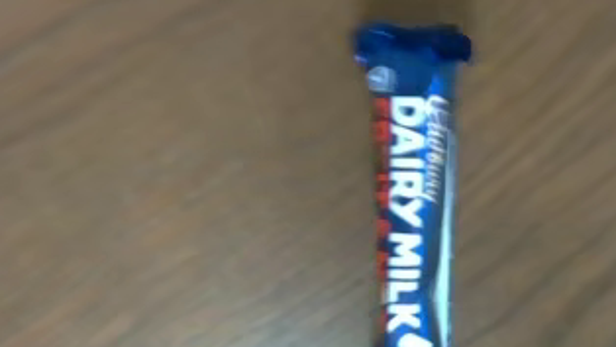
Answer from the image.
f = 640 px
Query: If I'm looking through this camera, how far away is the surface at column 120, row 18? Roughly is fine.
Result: approx. 23 cm
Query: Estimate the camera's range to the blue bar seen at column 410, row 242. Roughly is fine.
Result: approx. 20 cm
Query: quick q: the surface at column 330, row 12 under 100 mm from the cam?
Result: nope
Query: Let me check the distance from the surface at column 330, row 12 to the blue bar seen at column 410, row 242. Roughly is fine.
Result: approx. 8 cm
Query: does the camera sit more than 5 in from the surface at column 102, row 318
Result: yep
